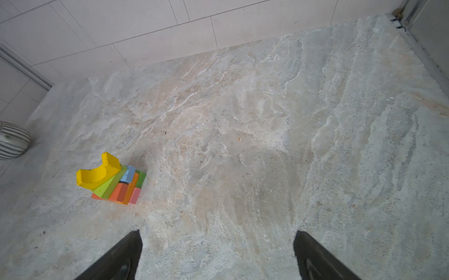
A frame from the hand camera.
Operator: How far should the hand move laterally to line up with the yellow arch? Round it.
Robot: Left by 21 cm
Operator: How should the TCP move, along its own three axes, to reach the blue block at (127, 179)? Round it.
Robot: Left by 16 cm, down by 9 cm, forward by 18 cm
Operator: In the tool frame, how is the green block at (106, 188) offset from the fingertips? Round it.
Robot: Left by 19 cm, down by 9 cm, forward by 16 cm
